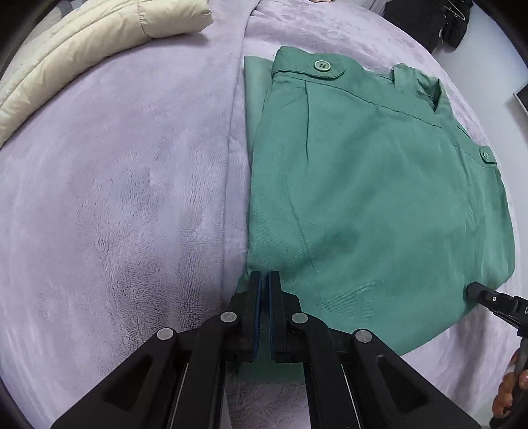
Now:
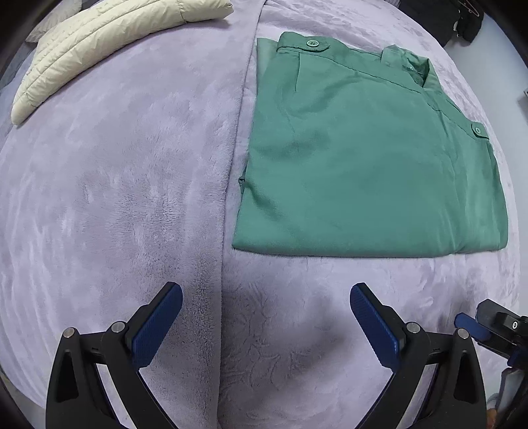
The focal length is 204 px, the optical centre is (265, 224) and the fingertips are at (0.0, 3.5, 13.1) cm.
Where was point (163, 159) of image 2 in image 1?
[122, 279]
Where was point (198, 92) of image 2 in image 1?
[162, 152]
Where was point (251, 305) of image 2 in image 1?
[265, 426]
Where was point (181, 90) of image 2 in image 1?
[137, 150]
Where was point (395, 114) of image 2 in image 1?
[426, 168]
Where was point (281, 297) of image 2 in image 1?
[298, 416]
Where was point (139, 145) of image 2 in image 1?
[85, 253]
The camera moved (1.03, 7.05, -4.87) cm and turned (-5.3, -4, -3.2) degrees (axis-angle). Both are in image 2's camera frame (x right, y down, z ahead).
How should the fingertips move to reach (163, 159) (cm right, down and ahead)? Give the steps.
In image 1: (122, 279)
Lens distortion: too large to triangulate
Depth ≈ 14.5 cm
Right of the camera ≈ -8.3 cm
Down from the camera ≈ -5.3 cm
From the fingertips = (right, down, depth) − fingertips = (-8.3, -5.3, 14.5) − (0.0, 3.5, 13.1) = (-8.3, -8.8, 1.4) cm
If I closed now, would that point be between the fingertips? no
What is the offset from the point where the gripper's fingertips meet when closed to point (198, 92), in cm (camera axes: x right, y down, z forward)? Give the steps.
In image 1: (162, 152)
Lens distortion: too large to triangulate
Depth ≈ 16.4 cm
Right of the camera ≈ -6.7 cm
Down from the camera ≈ -13.1 cm
From the fingertips = (right, down, depth) − fingertips = (-6.7, -13.1, 16.4) − (0.0, 3.5, 13.1) = (-6.7, -16.6, 3.3) cm
If I closed now, would that point be between the fingertips? no
